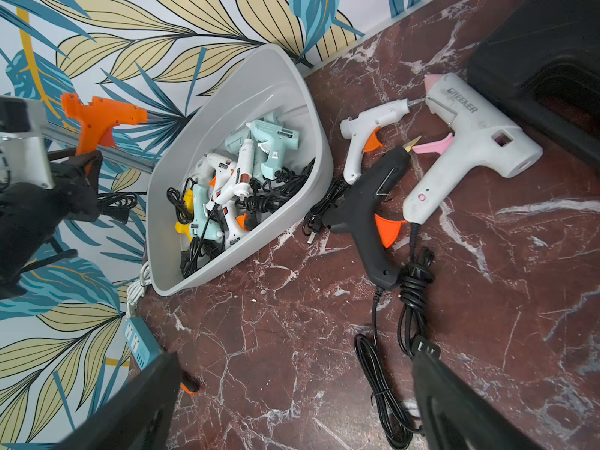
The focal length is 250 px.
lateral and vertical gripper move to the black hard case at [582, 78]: 264 mm right, then 94 mm up
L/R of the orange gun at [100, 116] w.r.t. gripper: Left
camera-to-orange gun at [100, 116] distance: 374 mm
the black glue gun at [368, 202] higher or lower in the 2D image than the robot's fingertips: Higher
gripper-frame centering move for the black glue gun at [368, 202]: 102 mm right, then 48 mm down
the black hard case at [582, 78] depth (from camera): 232 mm
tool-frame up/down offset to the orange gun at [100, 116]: 51 mm up
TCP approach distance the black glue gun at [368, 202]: 266 mm
